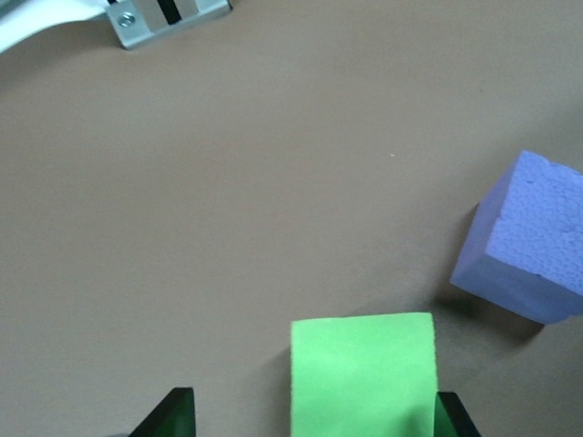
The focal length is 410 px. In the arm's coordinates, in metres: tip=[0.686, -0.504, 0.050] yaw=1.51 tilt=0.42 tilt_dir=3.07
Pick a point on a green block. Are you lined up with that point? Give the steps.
Green block: at (364, 379)
Spot straight below the gripper: (315, 411)
Gap right in the picture ~ 0.020 m
Gap up in the picture ~ 0.012 m
Picture right, in the arm's axes = (cos(yaw), sin(yaw)) = (cos(1.51), sin(1.51)) = (0.061, 0.998)
Picture up, in the arm's axes = (-sin(yaw), cos(yaw)) = (-0.998, 0.061)
Move = gap right * picture right + gap up * picture up = 0.020 * (0.061, 0.998) + 0.012 * (-0.998, 0.061) = (-0.011, 0.021) m
Target = tip + move = (0.686, -0.504) + (-0.011, 0.021) = (0.675, -0.483) m
Distance to move = sqrt((-0.011)**2 + 0.021**2) = 0.024 m
Lined up (within 0.02 m)? 0.024 >= 0.02, so no
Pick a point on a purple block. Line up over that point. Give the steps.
Purple block: at (542, 252)
Spot straight below the gripper: (315, 411)
Gap right in the picture ~ 0.100 m
Gap up in the picture ~ 0.064 m
Picture right, in the arm's axes = (cos(yaw), sin(yaw)) = (cos(1.51), sin(1.51)) = (0.061, 0.998)
Picture up, in the arm's axes = (-sin(yaw), cos(yaw)) = (-0.998, 0.061)
Move = gap right * picture right + gap up * picture up = 0.100 * (0.061, 0.998) + 0.064 * (-0.998, 0.061) = (-0.058, 0.104) m
Target = tip + move = (0.686, -0.504) + (-0.058, 0.104) = (0.628, -0.400) m
Distance to move = sqrt((-0.058)**2 + 0.104**2) = 0.119 m
Lined up before the move (within 0.02 m)? 0.119 >= 0.02, so no
